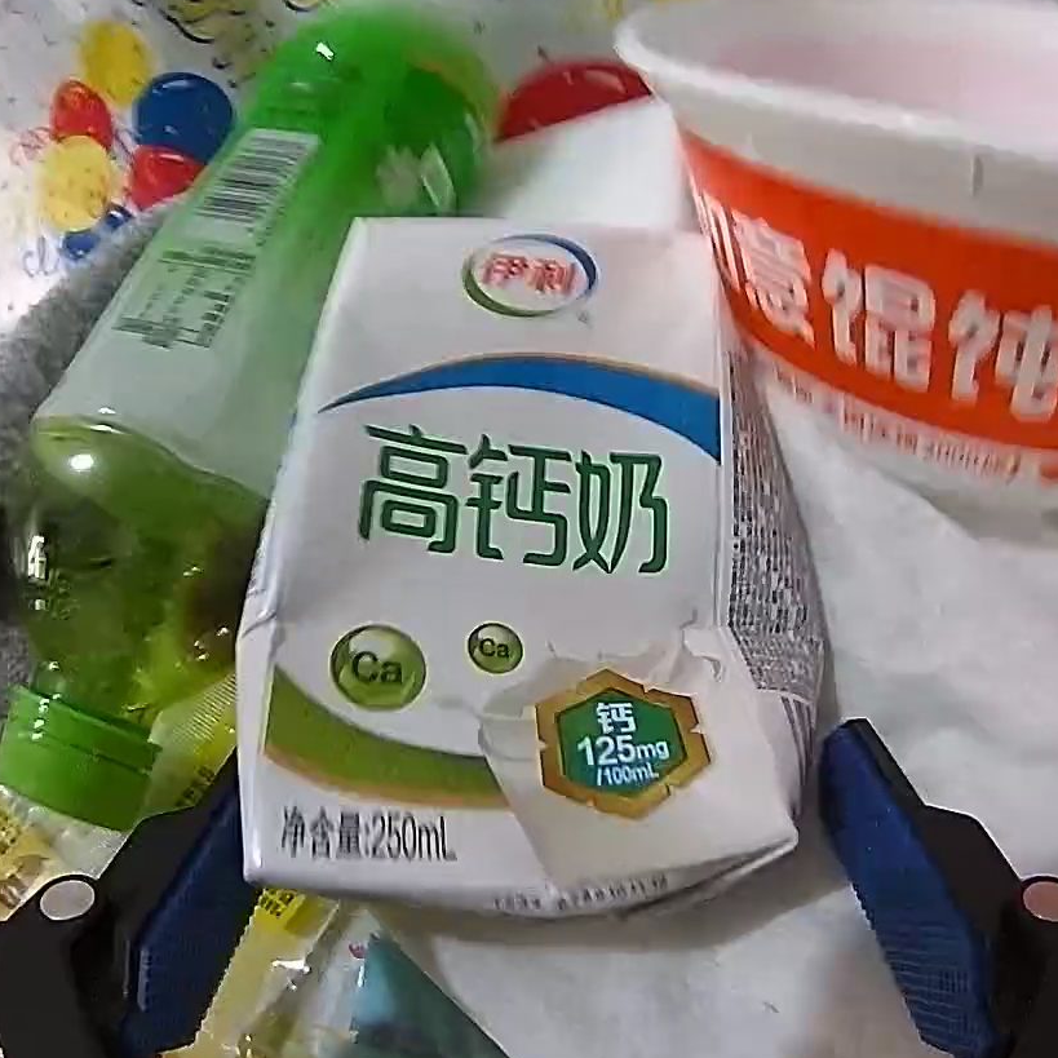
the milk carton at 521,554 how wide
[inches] I'd estimate 3.0in.
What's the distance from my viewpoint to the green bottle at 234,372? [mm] Depth: 130mm.
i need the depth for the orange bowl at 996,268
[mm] Around 84mm.
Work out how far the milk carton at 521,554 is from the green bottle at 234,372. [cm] About 6.5cm.
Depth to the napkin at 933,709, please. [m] 0.109m or so.
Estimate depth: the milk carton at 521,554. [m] Maybe 0.105m.
